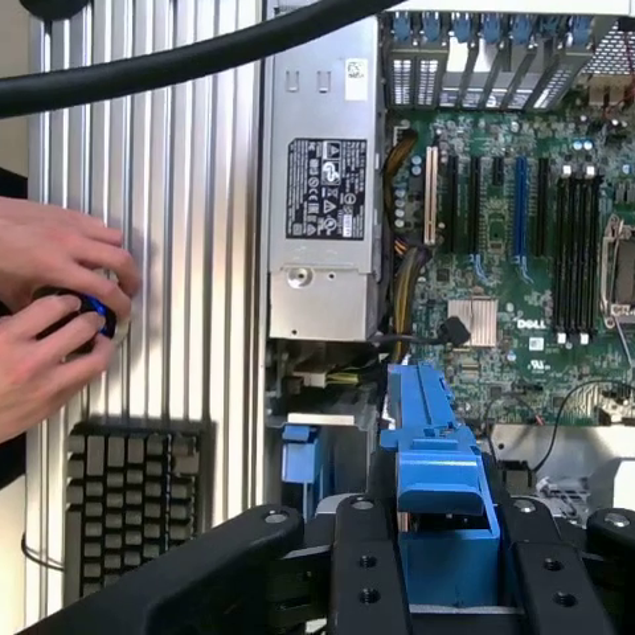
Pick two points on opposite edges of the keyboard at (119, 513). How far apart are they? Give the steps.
True span: about 12.3 cm
Endpoints: (67, 513), (203, 514)
Span in the image = sqrt((203 - 67)^2 + (514 - 513)^2) = 136 px
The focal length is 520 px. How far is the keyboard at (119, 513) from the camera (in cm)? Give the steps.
Distance from the camera = focal length * true span / span in the image = 520 * 12.3 / 136 = 47.0 cm
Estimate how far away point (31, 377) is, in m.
0.40
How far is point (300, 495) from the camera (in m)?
0.40
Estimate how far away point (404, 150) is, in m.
0.41
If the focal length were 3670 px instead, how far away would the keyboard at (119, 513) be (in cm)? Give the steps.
Distance from the camera = focal length * true span / span in the image = 3670 * 12.3 / 136 = 331.9 cm
